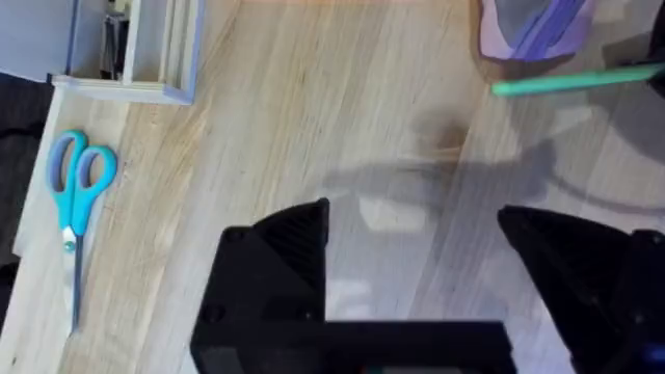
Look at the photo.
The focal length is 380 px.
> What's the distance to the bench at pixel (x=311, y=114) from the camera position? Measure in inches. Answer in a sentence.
Relative to the camera, the bench at pixel (x=311, y=114) sits at a depth of 13.1 in.
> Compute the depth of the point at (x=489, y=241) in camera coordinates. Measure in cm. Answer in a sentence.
The z-distance from the camera to the point at (x=489, y=241) is 29.2 cm.
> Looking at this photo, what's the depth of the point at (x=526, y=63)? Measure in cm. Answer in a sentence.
The depth of the point at (x=526, y=63) is 28.8 cm.
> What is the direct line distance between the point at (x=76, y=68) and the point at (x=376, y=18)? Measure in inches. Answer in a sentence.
The vector from the point at (x=76, y=68) to the point at (x=376, y=18) has a length of 11.2 in.
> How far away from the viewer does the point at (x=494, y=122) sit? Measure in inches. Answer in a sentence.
The distance from the camera to the point at (x=494, y=122) is 11.5 in.
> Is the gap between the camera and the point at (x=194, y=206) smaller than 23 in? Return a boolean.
true
